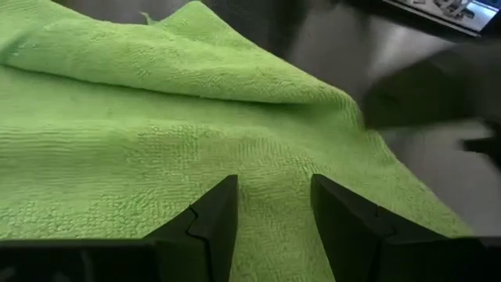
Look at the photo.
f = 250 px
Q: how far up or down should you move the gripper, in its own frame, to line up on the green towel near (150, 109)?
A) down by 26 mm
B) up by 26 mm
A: B
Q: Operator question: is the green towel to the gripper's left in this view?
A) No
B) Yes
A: B
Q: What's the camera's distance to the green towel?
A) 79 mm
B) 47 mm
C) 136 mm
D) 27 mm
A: C
